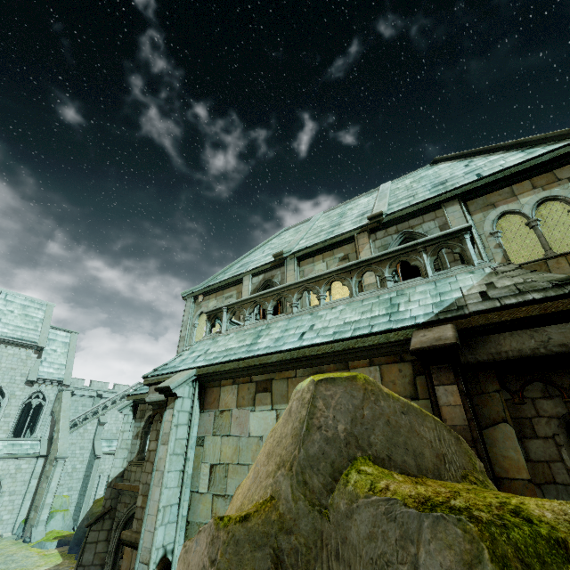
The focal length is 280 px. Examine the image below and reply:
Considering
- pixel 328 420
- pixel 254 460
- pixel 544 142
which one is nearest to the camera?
pixel 328 420

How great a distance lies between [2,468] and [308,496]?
3575 cm

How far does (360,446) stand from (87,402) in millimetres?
41818

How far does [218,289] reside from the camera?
15.4 m

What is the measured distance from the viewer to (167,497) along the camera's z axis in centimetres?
694

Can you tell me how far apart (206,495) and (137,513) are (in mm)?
2835

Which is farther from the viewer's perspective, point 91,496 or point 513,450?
point 91,496

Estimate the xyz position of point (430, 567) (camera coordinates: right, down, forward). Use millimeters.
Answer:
(996, 1934, 1949)

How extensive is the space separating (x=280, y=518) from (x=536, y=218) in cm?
990

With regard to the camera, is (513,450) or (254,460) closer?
(513,450)

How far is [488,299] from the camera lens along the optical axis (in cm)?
517

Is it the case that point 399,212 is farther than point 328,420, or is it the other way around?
point 399,212

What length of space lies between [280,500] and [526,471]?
12.2ft

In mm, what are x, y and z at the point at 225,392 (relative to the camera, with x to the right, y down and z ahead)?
(-1659, 3007, 7984)

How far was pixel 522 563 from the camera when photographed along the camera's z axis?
1698 mm

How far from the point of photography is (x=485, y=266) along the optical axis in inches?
242

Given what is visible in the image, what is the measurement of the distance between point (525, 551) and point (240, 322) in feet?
37.0

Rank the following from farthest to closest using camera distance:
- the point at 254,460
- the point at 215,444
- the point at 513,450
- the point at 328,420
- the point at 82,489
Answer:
the point at 82,489
the point at 215,444
the point at 254,460
the point at 513,450
the point at 328,420

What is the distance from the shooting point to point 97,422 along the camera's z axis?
32.8 meters

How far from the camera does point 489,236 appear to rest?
8.74 meters

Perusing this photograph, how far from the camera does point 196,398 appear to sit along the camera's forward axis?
324 inches

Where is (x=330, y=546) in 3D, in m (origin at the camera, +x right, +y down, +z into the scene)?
(0.44, 2.49, 2.71)

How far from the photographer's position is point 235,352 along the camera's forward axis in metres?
8.23
